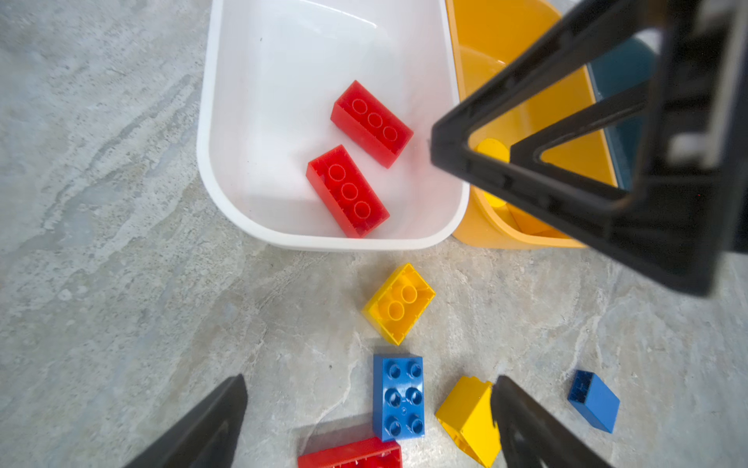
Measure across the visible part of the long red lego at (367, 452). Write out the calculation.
Actual span ≈ 5.5 cm
Edge pixels: (315, 452), (401, 452)
Apparent span = 401 − 315 = 86 px
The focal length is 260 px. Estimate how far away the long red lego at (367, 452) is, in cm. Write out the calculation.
Depth = focal length × actual span / apparent span = 260 × 5.5 / 86 = 16.6 cm
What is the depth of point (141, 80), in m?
0.190
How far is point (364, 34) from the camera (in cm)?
25.9
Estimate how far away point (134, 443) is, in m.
0.146
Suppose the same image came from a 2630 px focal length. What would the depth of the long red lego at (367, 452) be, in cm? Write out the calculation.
Depth = focal length × actual span / apparent span = 2630 × 5.5 / 86 = 168.2 cm
